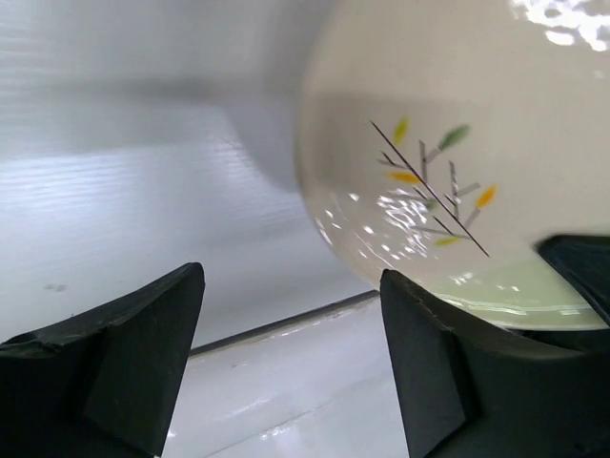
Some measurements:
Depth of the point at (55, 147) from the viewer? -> 16.2 centimetres
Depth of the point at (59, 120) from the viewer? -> 15.8 centimetres
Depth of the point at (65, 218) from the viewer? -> 18.0 centimetres
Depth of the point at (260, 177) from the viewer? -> 21.4 centimetres
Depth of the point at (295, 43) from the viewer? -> 18.3 centimetres
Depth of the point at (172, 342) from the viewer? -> 11.8 centimetres
